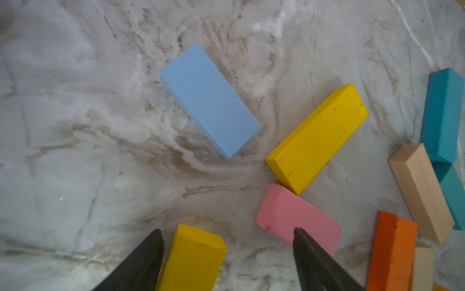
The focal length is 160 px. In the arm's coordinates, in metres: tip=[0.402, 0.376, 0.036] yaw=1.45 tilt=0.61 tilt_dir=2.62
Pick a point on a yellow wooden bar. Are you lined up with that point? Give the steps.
Yellow wooden bar: pixel (189, 271)
Where the gripper would land if it went straight down: (224, 228)
Error right in the picture: about -0.022 m
Error up in the picture: about -0.014 m
Picture right, in the arm's axes = (cos(yaw), sin(yaw)) = (cos(1.45), sin(1.45)) = (0.121, 0.993)
Picture up, in the arm's axes = (-sin(yaw), cos(yaw)) = (-0.993, 0.121)
Move = error right * picture right + error up * picture up = -0.022 * (0.121, 0.993) + (-0.014) * (-0.993, 0.121) = (0.011, -0.024) m
Goal = tip + move = (0.402, 0.376) + (0.011, -0.024) = (0.413, 0.352) m
Length of the move = sqrt(0.011^2 + (-0.024)^2) = 0.026 m
Lined up (within 0.02 m)? 0.026 >= 0.02, so no
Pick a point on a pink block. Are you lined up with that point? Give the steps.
Pink block: pixel (284, 213)
Where the gripper would land if it went straight down: (224, 228)
Error right in the picture: about 0.037 m
Error up in the picture: about 0.011 m
Picture right, in the arm's axes = (cos(yaw), sin(yaw)) = (cos(1.45), sin(1.45)) = (0.121, 0.993)
Picture up, in the arm's axes = (-sin(yaw), cos(yaw)) = (-0.993, 0.121)
Move = error right * picture right + error up * picture up = 0.037 * (0.121, 0.993) + 0.011 * (-0.993, 0.121) = (-0.006, 0.038) m
Goal = tip + move = (0.402, 0.376) + (-0.006, 0.038) = (0.396, 0.414) m
Length of the move = sqrt((-0.006)^2 + 0.038^2) = 0.038 m
Lined up (within 0.02 m)? 0.038 >= 0.02, so no
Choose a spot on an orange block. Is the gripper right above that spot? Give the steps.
Orange block: pixel (391, 261)
Where the gripper would land if it went straight down: (224, 228)
Error right in the picture: about 0.140 m
Error up in the picture: about -0.034 m
Picture right, in the arm's axes = (cos(yaw), sin(yaw)) = (cos(1.45), sin(1.45)) = (0.121, 0.993)
Picture up, in the arm's axes = (-sin(yaw), cos(yaw)) = (-0.993, 0.121)
Move = error right * picture right + error up * picture up = 0.140 * (0.121, 0.993) + (-0.034) * (-0.993, 0.121) = (0.051, 0.135) m
Goal = tip + move = (0.402, 0.376) + (0.051, 0.135) = (0.453, 0.511) m
Length of the move = sqrt(0.051^2 + 0.135^2) = 0.144 m
Lined up (within 0.02 m)? 0.144 >= 0.02, so no
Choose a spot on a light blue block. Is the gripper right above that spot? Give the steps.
Light blue block: pixel (192, 79)
Where the gripper would land if it went straight down: (224, 228)
Error right in the picture: about -0.023 m
Error up in the picture: about 0.084 m
Picture right, in the arm's axes = (cos(yaw), sin(yaw)) = (cos(1.45), sin(1.45)) = (0.121, 0.993)
Picture up, in the arm's axes = (-sin(yaw), cos(yaw)) = (-0.993, 0.121)
Move = error right * picture right + error up * picture up = -0.023 * (0.121, 0.993) + 0.084 * (-0.993, 0.121) = (-0.086, -0.013) m
Goal = tip + move = (0.402, 0.376) + (-0.086, -0.013) = (0.316, 0.363) m
Length of the move = sqrt((-0.086)^2 + (-0.013)^2) = 0.087 m
Lined up (within 0.02 m)? 0.087 >= 0.02, so no
